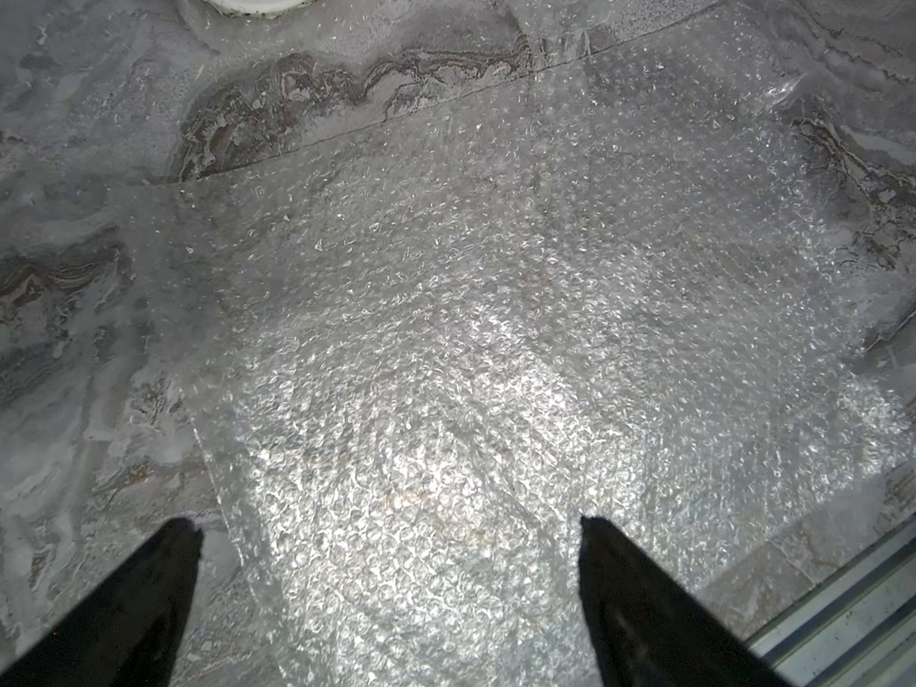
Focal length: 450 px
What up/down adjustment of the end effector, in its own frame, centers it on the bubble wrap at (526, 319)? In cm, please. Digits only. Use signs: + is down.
4
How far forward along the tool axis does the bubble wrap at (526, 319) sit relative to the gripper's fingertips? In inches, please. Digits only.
7
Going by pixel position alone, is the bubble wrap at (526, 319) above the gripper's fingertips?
yes
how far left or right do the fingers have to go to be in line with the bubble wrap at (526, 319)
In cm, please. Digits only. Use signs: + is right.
8
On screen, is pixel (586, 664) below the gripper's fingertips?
yes
